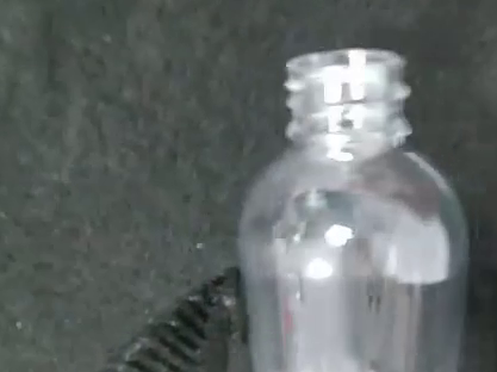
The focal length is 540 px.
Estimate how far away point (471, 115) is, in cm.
11.7
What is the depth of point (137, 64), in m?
0.111
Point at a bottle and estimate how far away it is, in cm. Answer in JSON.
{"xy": [354, 252], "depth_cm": 10.7}
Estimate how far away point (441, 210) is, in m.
0.115
